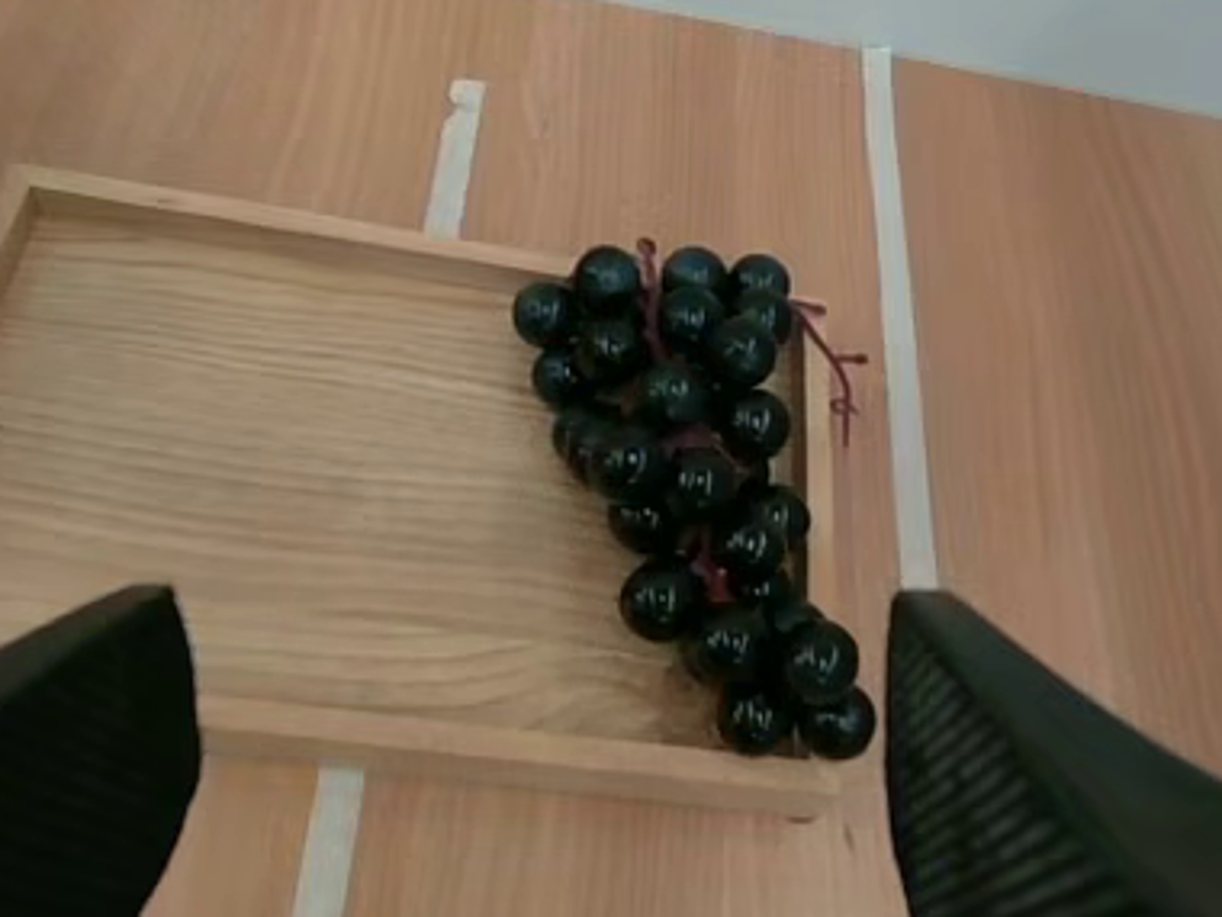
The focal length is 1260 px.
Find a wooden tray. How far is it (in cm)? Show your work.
Pixel: (268, 413)
Edge pixels: (303, 753), (364, 225)
Size in the image = √((364 − 303)² + (753 − 225)²) = 532 px
Actual size ≈ 15.8 cm
Distance = focal length × actual size ÷ size in the image = 1260 × 15.8 ÷ 532 = 37.4 cm
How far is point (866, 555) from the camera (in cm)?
39.4
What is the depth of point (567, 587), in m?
0.360
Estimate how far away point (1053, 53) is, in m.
0.526
